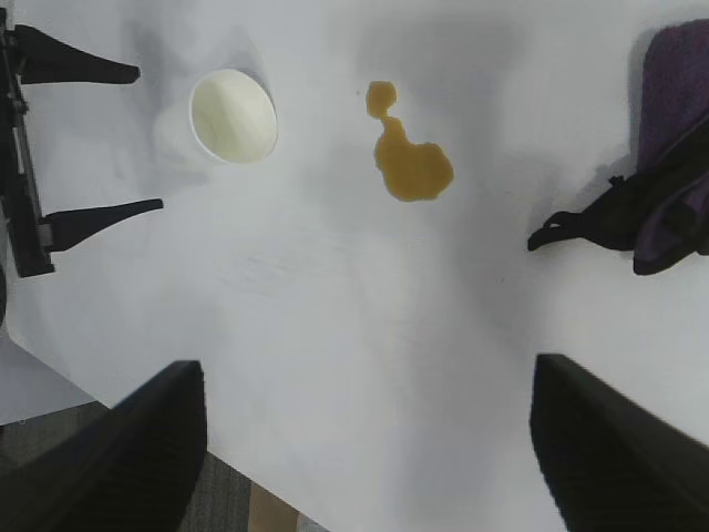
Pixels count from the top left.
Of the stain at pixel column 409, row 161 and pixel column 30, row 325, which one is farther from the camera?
Pixel column 30, row 325
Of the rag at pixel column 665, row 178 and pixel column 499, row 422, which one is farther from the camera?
Pixel column 499, row 422
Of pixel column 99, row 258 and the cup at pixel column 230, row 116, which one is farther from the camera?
Pixel column 99, row 258
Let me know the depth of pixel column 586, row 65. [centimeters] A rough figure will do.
~30 cm
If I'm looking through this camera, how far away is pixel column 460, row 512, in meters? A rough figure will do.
~0.35 m
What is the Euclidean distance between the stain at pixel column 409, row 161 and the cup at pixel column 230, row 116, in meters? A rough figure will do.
~0.17 m
